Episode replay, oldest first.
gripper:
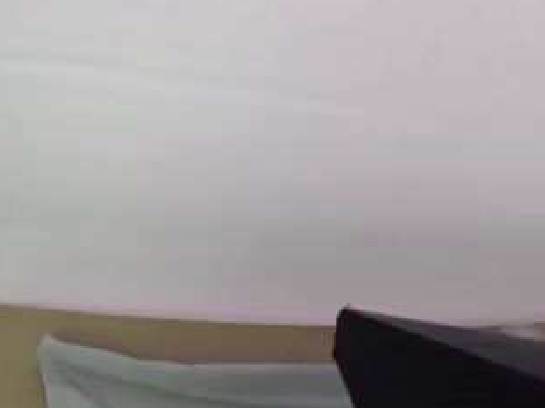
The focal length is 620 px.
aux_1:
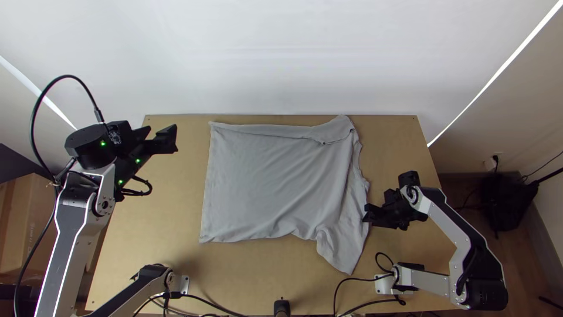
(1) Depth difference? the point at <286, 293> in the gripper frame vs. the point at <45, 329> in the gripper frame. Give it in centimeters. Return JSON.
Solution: {"answer_cm": 11.4}
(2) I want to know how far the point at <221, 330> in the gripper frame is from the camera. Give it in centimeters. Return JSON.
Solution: {"answer_cm": 60.8}
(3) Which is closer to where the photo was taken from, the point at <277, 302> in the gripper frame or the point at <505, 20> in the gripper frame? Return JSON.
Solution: {"answer": "point at <505, 20> in the gripper frame"}
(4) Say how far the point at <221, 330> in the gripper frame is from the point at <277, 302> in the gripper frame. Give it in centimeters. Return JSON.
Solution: {"answer_cm": 7.6}
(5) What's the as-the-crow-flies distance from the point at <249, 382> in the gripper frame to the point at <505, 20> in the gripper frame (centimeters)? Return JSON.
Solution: {"answer_cm": 41.6}
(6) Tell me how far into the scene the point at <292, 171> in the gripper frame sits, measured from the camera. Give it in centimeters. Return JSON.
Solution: {"answer_cm": 56.1}
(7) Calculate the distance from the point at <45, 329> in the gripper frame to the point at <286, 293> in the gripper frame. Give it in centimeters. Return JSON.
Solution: {"answer_cm": 25.1}
